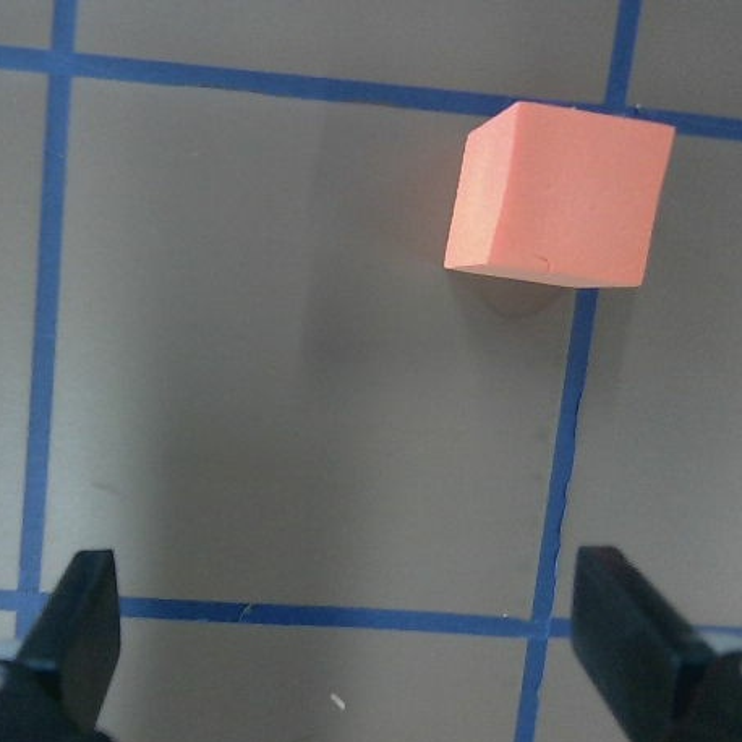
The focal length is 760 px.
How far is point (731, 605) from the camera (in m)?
0.368
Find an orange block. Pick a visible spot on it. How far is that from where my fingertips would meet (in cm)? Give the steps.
Where the fingertips would meet: at (343, 570), depth: about 15.9 cm
Orange block: at (558, 195), depth: about 28.2 cm
Forward = object depth - fingertip depth = 28.2 - 15.9 = 12.3 cm
Right of the fingertips: about 8.9 cm
Down from the fingertips: about -11.0 cm
Total distance = sqrt(forward^2 + right^2 + down^2) = sqrt(12.3^2 + 8.9^2 + (-11.0)^2) = 18.7 cm
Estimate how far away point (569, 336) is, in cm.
35.0
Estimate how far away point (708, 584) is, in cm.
36.6
